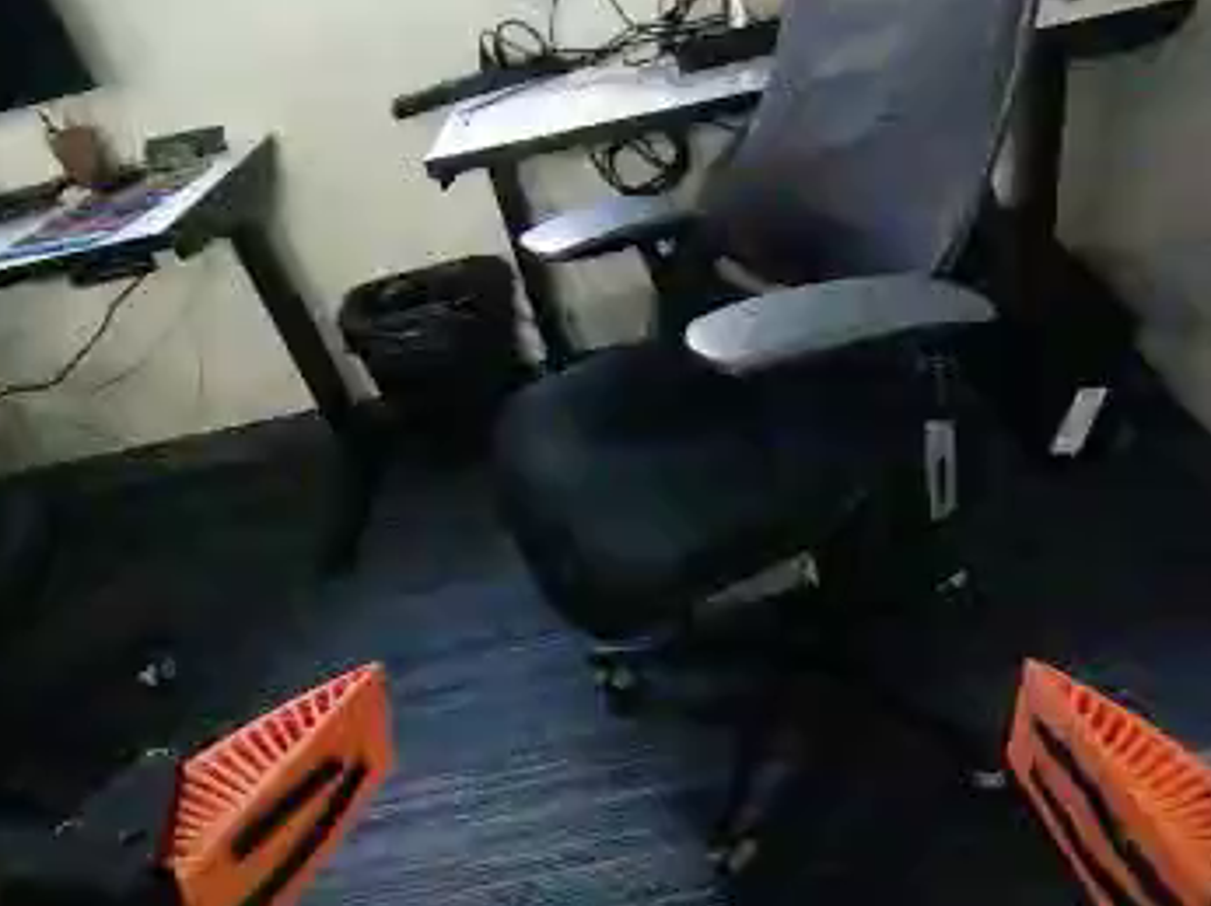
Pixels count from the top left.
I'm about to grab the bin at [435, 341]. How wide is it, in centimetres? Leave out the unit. 32.6
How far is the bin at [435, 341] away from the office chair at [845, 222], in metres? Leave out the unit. 1.206
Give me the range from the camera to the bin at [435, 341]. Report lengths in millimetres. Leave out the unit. 1838
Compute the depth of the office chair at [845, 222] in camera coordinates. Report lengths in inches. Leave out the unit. 34.2
